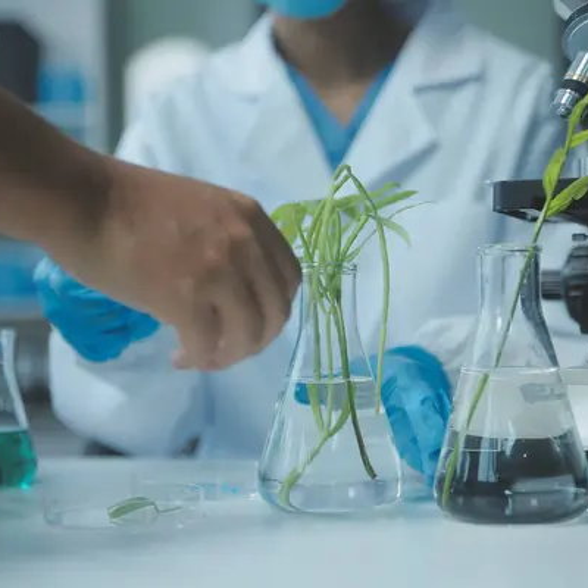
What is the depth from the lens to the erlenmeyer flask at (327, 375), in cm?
67.8
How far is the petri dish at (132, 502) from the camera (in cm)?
72.5
